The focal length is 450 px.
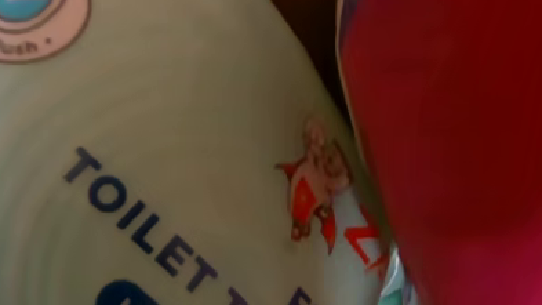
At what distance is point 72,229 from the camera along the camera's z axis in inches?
2.36

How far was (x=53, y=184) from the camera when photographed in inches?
2.37

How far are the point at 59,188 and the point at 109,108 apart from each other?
0.013 metres

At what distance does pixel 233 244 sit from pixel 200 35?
3.4 cm

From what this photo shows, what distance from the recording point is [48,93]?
6.2 cm

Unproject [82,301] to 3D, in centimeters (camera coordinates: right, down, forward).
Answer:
(-2.6, 2.0, 5.9)

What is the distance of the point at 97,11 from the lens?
6.7 cm

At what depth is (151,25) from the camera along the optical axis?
2.73 inches

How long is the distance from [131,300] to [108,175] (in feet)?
0.057

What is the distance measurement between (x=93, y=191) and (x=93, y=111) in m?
0.012

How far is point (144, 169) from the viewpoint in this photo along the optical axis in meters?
0.064

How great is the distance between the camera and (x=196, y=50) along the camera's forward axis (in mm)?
72

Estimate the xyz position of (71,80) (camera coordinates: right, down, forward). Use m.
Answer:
(-0.029, -0.010, 0.063)

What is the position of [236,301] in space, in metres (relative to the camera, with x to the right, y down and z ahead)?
(-0.005, 0.022, 0.065)

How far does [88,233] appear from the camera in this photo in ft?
0.197

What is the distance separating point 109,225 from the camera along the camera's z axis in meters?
0.061
